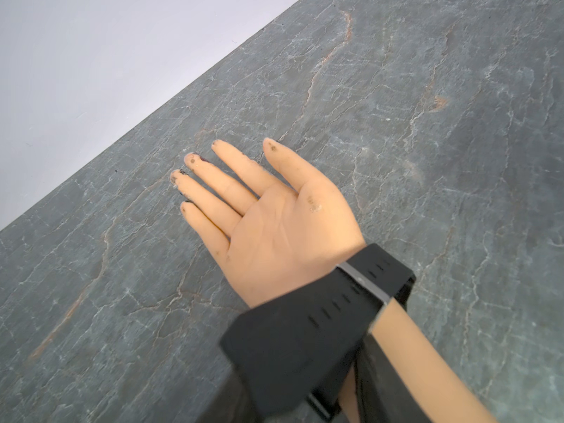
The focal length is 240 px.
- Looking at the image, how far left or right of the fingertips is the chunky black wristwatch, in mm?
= left: 4
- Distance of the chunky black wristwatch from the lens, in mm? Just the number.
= 65
